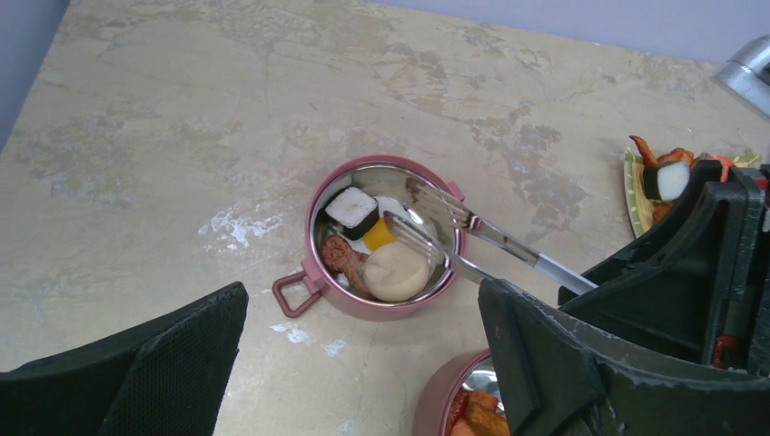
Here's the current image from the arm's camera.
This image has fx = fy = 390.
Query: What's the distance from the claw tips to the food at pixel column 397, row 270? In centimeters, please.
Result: 18.5
